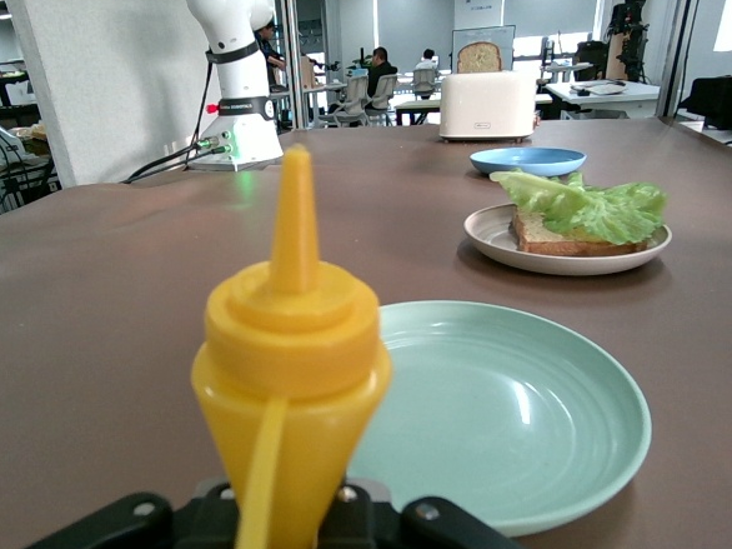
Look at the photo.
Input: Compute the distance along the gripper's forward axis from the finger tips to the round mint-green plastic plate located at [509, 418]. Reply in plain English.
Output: The forward distance from the fingertips along the tool axis to the round mint-green plastic plate located at [509, 418] is 4.1 inches.
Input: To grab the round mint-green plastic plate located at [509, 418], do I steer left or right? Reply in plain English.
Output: Aligning the TCP with the round mint-green plastic plate located at [509, 418] requires a shift to the right.
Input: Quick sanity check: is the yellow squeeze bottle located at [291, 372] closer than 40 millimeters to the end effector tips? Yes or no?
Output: no
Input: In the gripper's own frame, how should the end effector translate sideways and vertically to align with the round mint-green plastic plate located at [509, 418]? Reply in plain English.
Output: The sideways and vertical offset from the gripper's axis to the round mint-green plastic plate located at [509, 418] is 4.3 inches to the right and 1.1 inches down.
